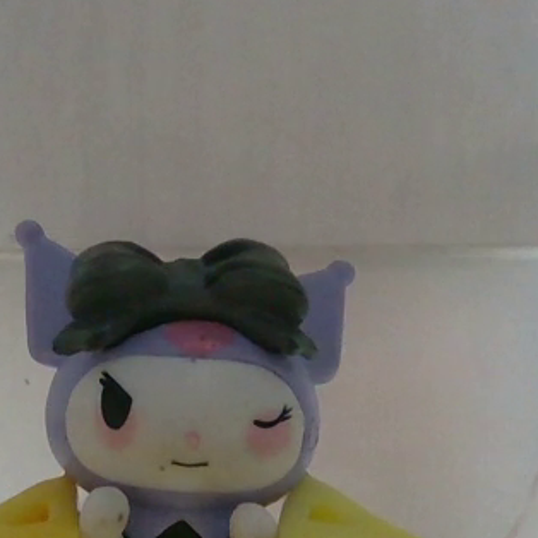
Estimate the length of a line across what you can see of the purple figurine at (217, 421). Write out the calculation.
Physical size ~ 3.4 cm
Opposite edges: (46, 408), (318, 429)
Size in the image = sqrt((318 - 46)**2 + (429 - 408)**2) = 273 px
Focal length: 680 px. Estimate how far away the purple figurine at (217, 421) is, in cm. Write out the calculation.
Distance = focal length * physical size / size in the image = 680 * 3.4 / 273 = 8.5 cm
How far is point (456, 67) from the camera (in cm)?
13.1
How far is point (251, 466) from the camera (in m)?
0.08
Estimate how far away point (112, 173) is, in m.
0.13
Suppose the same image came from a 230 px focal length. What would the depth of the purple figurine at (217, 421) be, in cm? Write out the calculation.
Distance = focal length * physical size / size in the image = 230 * 3.4 / 273 = 2.9 cm
